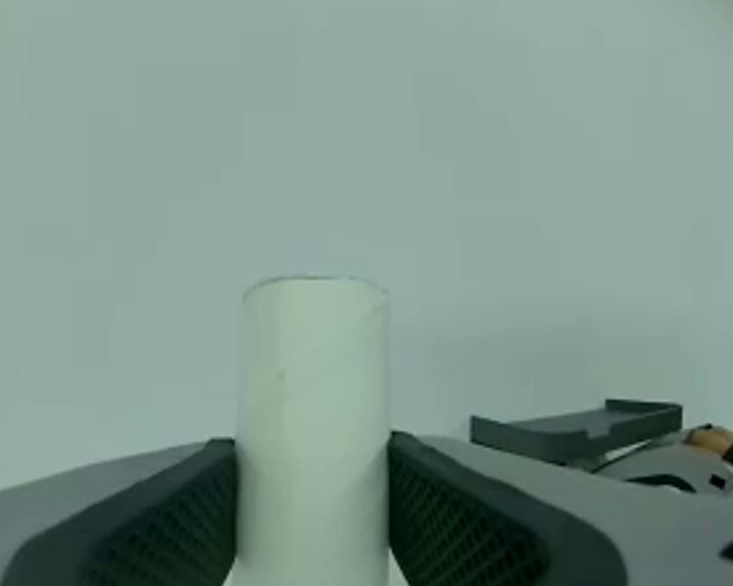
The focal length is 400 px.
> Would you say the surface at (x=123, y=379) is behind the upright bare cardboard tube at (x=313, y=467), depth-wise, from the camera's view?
Yes.
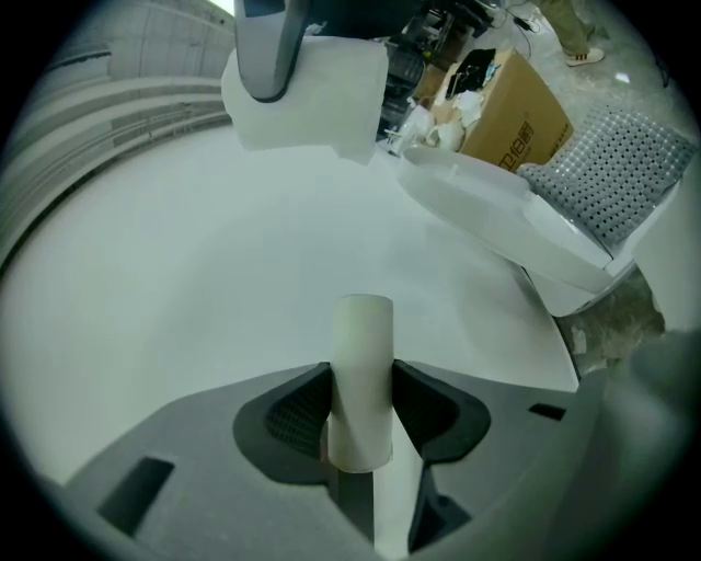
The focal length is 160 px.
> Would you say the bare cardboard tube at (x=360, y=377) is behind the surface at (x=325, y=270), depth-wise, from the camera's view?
No.
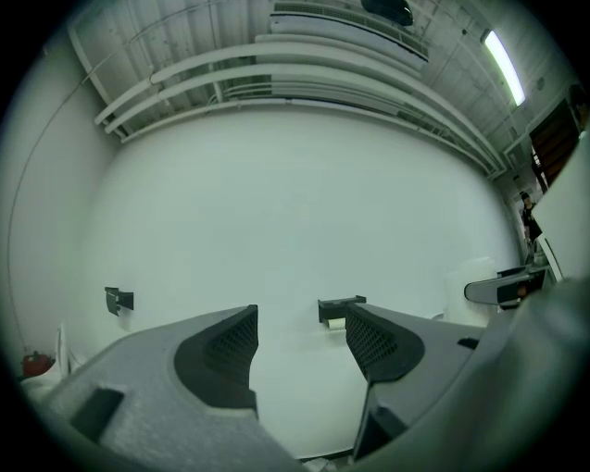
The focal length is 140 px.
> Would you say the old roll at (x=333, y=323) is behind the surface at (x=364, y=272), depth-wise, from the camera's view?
No.
